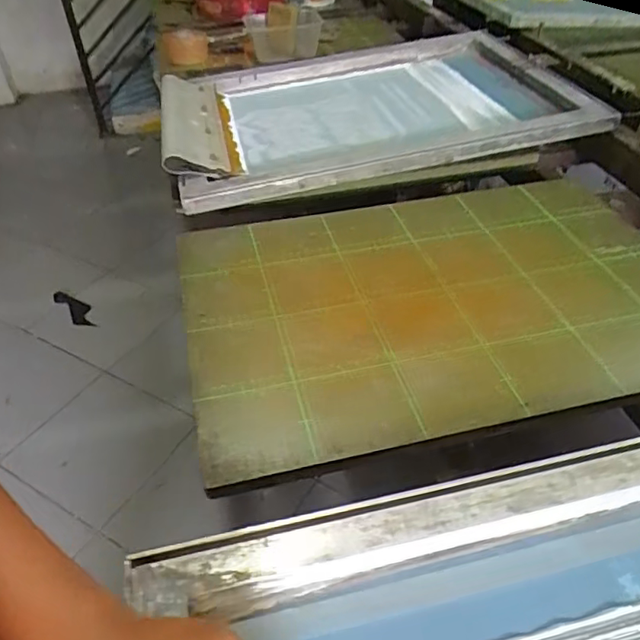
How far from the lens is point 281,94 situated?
1.092 meters

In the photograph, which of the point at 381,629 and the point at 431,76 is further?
the point at 431,76

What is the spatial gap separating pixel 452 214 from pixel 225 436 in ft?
1.444

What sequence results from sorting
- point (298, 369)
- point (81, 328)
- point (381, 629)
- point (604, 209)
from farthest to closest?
point (81, 328) > point (604, 209) > point (298, 369) > point (381, 629)

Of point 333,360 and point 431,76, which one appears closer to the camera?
point 333,360

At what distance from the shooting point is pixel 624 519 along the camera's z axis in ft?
1.452

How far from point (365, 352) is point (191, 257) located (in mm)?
264

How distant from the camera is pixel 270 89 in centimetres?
109.6

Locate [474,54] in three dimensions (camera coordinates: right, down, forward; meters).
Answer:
(0.293, -0.505, 1.071)

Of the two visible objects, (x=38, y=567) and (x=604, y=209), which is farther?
(x=604, y=209)

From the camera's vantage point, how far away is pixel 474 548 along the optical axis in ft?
1.403

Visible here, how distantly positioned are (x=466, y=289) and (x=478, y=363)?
0.122 meters

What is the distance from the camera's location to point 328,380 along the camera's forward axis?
22.04 inches

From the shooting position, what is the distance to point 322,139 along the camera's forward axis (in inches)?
37.71

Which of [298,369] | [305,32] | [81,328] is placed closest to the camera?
[298,369]

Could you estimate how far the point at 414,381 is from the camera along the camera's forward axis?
1.807 feet

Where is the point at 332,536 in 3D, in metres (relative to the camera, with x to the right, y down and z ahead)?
(0.009, 0.158, 0.411)

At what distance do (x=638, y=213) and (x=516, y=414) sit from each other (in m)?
0.510

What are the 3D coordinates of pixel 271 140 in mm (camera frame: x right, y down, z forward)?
(-84, -312, 980)

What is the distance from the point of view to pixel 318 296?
0.653 m

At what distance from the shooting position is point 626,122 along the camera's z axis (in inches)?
33.57

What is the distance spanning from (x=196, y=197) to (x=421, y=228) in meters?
0.311

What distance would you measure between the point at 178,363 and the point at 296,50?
1.006m
